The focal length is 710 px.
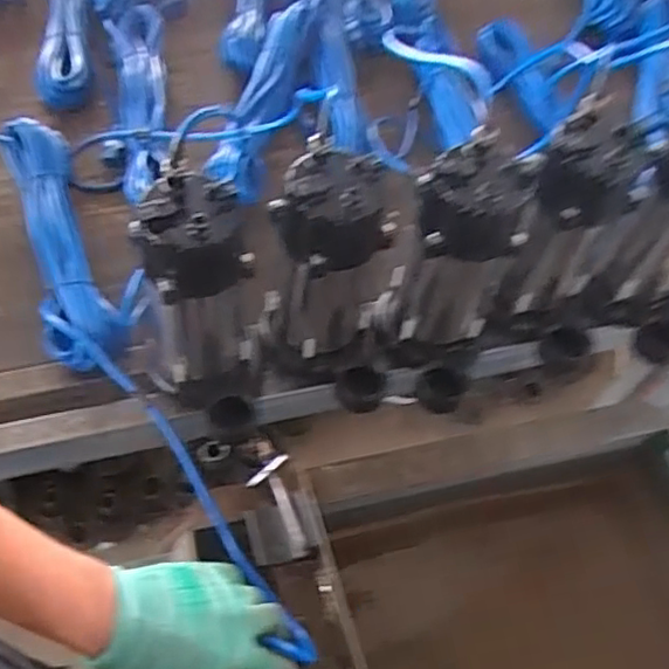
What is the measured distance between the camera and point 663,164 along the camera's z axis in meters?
0.727

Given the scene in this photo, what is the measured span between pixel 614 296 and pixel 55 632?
2.184 ft

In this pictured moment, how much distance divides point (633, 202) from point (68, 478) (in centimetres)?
111.7

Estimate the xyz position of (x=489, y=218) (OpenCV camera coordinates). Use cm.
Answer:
(12.8, -9.3, 64.4)

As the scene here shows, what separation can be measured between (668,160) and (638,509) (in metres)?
0.413

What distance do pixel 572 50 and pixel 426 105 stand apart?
0.594ft

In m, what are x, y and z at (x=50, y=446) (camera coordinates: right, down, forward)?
(-0.296, 0.118, 0.709)

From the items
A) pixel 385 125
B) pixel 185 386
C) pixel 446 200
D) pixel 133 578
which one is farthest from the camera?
pixel 385 125

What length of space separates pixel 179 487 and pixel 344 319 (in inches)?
30.46

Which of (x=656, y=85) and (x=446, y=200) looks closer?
(x=446, y=200)

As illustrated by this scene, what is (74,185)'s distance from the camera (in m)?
0.898

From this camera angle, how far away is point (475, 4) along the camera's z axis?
1.171 m

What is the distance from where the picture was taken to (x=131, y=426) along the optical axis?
0.713 meters

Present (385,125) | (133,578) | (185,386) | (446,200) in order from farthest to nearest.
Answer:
(385,125) → (185,386) → (446,200) → (133,578)

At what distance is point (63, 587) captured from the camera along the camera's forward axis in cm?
44.4

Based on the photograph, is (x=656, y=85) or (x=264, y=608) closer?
(x=264, y=608)

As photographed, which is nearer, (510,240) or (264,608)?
(264,608)

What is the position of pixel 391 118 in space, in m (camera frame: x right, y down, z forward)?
(0.067, -0.268, 0.982)

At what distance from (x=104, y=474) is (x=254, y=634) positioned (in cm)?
97.4

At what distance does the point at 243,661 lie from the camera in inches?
19.27

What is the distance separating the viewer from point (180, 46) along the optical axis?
107.0 cm

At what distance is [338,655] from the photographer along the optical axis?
24.46 inches

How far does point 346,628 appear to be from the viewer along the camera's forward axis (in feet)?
2.083
